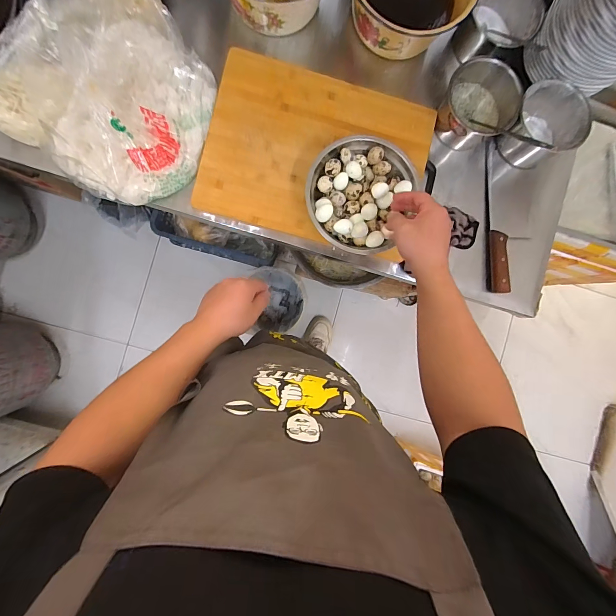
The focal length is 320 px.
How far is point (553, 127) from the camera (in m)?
0.55
